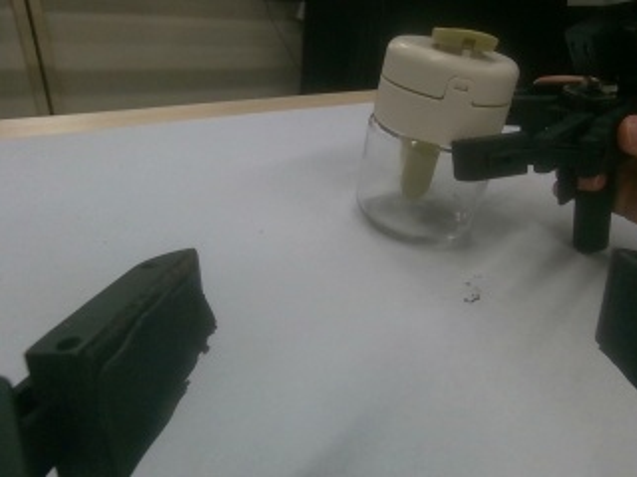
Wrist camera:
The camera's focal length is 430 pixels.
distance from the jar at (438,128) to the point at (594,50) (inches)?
3.8 in
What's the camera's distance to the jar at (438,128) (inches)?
9.1 in
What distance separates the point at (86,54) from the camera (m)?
1.292 m
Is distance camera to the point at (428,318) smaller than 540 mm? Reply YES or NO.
YES
